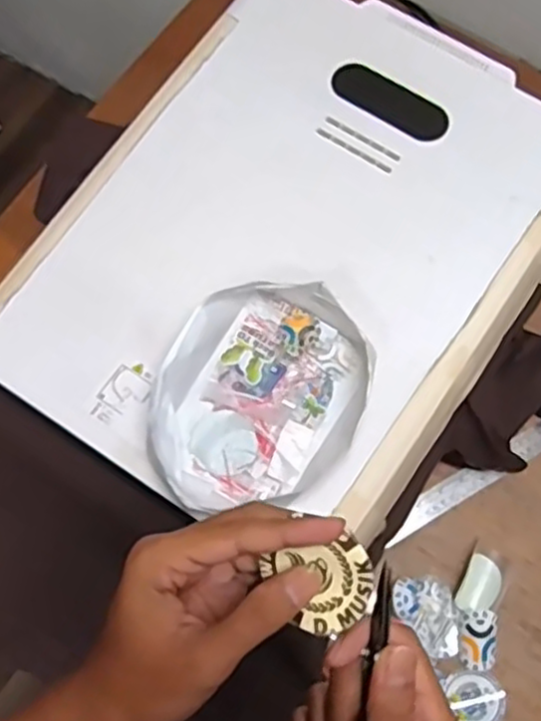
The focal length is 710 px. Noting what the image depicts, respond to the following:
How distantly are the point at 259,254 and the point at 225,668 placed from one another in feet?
1.35

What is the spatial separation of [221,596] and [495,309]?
382 mm

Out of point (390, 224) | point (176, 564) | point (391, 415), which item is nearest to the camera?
point (176, 564)

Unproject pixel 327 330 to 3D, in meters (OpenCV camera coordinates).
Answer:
(0.050, -0.026, 0.620)

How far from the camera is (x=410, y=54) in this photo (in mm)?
707

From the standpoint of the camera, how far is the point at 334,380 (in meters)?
0.61

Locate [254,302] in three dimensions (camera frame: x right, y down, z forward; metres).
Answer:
(-0.013, -0.050, 0.630)

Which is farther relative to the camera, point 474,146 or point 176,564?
point 474,146

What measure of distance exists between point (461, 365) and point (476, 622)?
267 millimetres

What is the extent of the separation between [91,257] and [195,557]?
0.41 m

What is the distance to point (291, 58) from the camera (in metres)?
0.72

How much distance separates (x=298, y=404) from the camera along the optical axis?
1.953 ft

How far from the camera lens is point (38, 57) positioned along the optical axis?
1.94m

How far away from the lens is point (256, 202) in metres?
0.68

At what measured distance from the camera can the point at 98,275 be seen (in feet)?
2.19

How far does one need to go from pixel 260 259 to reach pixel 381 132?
17.4cm

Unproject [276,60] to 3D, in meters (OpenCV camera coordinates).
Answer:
(0.007, -0.293, 0.724)

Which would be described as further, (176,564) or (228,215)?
(228,215)

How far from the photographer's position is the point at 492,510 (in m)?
0.72

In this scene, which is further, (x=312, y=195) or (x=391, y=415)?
(x=312, y=195)

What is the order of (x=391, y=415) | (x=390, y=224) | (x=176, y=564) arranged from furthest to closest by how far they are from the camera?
(x=390, y=224)
(x=391, y=415)
(x=176, y=564)

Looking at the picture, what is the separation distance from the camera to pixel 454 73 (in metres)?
0.70

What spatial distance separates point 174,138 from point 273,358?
0.824 feet
